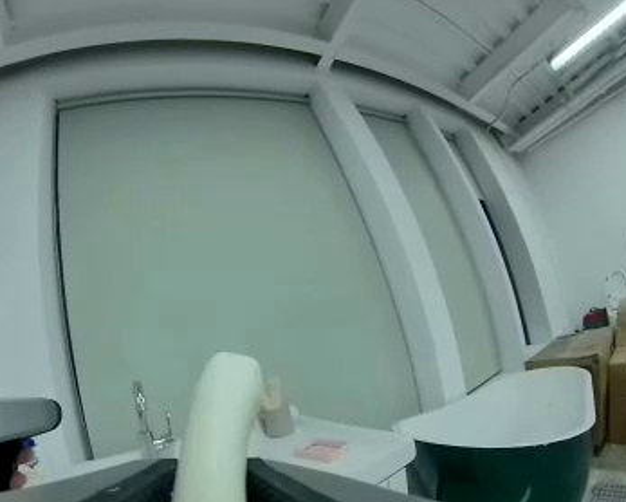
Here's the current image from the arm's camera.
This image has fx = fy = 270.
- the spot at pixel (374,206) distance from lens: 1.70 m
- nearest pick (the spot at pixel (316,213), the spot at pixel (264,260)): the spot at pixel (264,260)
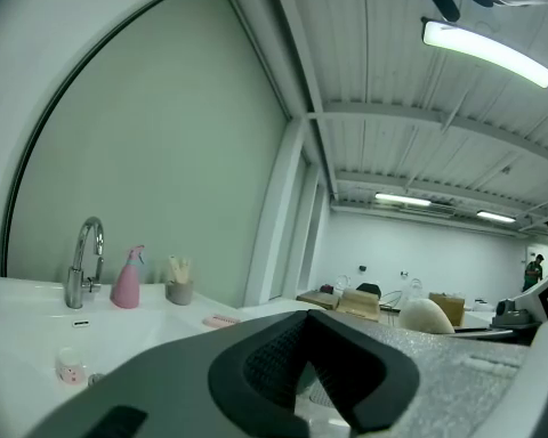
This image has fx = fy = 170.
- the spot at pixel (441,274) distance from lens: 3.06 m
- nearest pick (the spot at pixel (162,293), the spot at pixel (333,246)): the spot at pixel (162,293)
